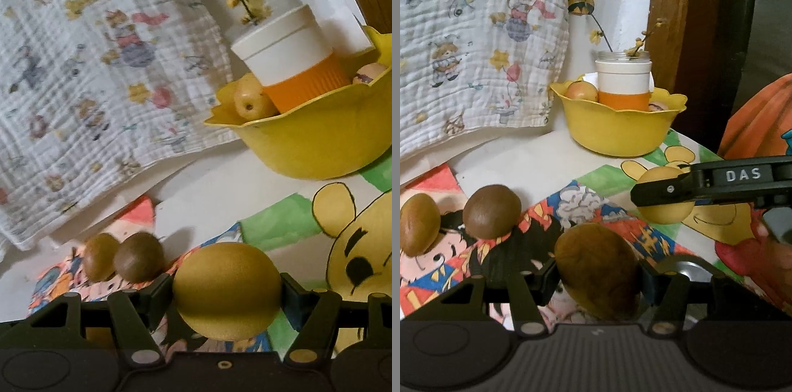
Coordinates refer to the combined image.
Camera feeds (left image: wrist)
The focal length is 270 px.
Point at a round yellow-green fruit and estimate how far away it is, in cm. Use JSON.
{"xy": [227, 290], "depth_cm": 11.2}
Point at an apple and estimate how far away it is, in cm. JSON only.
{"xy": [250, 99], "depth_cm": 25.7}
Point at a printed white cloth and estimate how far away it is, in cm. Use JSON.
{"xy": [60, 92], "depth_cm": 28.2}
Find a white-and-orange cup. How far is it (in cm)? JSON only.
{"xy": [294, 71], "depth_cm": 19.0}
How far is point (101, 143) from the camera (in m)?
0.33
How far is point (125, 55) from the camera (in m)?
0.27
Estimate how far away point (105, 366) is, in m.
0.05
